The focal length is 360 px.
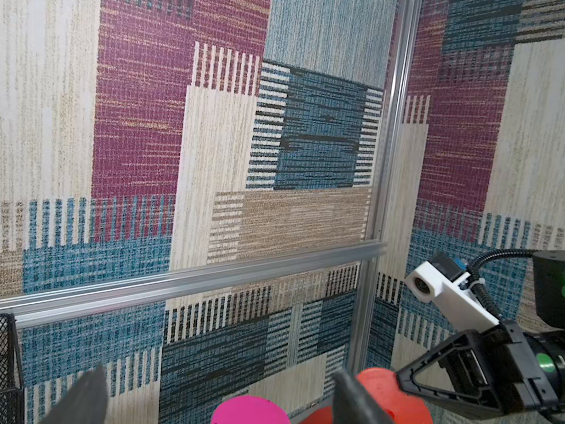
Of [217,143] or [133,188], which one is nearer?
[133,188]

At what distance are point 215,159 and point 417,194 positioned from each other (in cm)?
52.3

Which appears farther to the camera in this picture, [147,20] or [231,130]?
[231,130]

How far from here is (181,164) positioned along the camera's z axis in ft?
1.745

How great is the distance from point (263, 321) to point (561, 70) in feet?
2.247

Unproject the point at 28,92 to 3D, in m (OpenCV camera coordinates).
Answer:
(-0.296, -0.130, 0.361)

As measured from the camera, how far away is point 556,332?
0.407 m

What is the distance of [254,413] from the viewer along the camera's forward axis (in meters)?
0.366

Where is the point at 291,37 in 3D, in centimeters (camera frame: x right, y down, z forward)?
(1.0, -29.0, 62.7)

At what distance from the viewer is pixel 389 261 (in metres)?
0.955

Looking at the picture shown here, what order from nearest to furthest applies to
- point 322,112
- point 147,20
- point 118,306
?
point 147,20, point 118,306, point 322,112

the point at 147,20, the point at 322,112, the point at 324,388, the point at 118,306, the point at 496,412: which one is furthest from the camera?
the point at 324,388

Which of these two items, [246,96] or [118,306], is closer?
[118,306]

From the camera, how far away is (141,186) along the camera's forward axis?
0.494 metres

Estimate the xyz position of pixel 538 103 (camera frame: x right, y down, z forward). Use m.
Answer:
(0.448, -0.186, 0.724)

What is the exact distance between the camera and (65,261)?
44.5cm

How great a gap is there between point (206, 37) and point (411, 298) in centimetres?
72.5

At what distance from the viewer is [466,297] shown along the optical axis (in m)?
0.409

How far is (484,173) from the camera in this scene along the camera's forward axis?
795 mm

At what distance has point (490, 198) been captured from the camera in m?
0.792

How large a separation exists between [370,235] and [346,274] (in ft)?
0.364

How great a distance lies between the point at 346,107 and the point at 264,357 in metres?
0.535

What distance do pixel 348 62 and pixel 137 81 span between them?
0.471m
